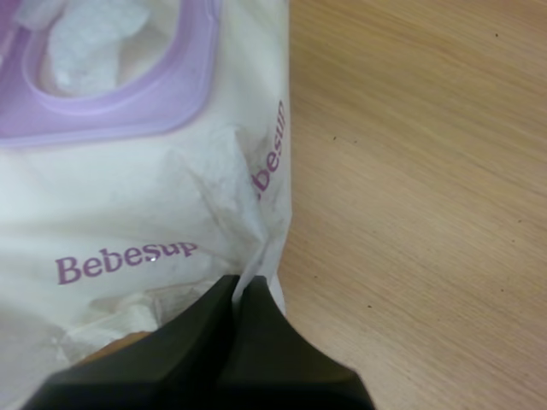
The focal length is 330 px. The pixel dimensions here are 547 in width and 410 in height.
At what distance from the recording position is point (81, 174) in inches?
6.76

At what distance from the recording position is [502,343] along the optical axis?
5.78 inches

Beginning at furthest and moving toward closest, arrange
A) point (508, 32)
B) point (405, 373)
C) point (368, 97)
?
point (508, 32), point (368, 97), point (405, 373)

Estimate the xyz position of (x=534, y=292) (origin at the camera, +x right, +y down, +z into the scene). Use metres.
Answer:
(0.122, 0.042, 0.158)

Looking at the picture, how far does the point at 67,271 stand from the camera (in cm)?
15.0

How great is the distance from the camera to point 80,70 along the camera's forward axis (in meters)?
0.20

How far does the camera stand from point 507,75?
0.22 metres

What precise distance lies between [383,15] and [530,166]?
0.14 metres

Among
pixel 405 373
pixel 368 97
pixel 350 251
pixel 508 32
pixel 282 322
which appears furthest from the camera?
pixel 508 32

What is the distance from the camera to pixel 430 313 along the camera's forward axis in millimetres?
151

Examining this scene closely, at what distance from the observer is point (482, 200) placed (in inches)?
6.98

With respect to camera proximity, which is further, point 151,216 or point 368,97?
point 368,97

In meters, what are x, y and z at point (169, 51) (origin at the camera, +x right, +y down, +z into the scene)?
(-0.069, -0.097, 0.208)

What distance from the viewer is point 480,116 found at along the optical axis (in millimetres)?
202

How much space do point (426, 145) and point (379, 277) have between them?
84mm

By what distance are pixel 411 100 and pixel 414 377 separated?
0.15 m

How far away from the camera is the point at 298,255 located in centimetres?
15.8

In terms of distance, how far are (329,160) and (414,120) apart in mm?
61

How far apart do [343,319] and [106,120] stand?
0.549 ft

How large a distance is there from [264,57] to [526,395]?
0.21 meters

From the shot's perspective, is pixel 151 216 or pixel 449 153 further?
pixel 449 153

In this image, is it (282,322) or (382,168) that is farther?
(382,168)

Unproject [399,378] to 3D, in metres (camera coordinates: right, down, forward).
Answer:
(0.050, 0.073, 0.138)
